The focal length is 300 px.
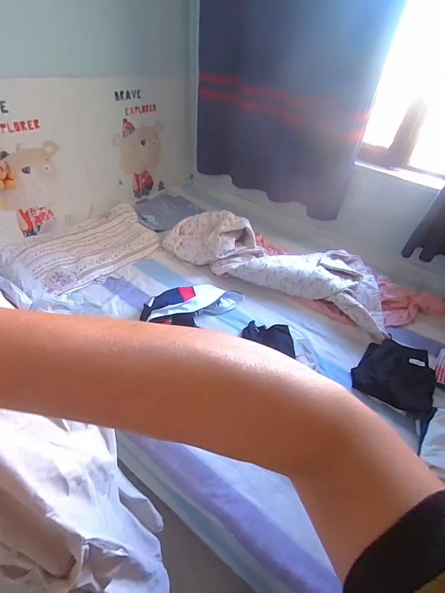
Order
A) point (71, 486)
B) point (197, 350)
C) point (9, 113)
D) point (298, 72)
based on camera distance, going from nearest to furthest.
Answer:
point (197, 350), point (71, 486), point (9, 113), point (298, 72)

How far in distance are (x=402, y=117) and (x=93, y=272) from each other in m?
1.622

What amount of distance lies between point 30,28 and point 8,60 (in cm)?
15.3

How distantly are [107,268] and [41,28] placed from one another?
982 mm

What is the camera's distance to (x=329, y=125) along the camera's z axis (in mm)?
1442

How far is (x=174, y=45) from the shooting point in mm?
1579

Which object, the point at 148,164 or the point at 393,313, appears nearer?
the point at 393,313

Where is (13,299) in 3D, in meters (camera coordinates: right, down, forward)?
(-0.856, 0.013, 1.217)

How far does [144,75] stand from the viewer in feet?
5.058

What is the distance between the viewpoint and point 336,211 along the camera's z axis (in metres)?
1.590

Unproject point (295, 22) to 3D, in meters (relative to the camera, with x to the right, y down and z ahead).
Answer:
(0.333, -1.246, 1.350)

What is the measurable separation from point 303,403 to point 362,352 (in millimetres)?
1186

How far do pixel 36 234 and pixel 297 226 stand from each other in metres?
1.442

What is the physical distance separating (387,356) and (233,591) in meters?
0.955

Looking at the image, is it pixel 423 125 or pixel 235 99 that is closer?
pixel 423 125

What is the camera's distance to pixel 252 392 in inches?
5.99

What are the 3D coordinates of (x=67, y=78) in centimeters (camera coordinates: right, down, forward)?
(-68.3, -96.5, 131.4)

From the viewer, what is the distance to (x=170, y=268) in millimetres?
1567

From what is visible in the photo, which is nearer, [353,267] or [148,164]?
[353,267]

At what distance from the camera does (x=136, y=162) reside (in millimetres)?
1796

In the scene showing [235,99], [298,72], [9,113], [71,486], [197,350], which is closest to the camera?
[197,350]

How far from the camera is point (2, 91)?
3.838 feet

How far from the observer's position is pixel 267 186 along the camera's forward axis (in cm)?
188.0
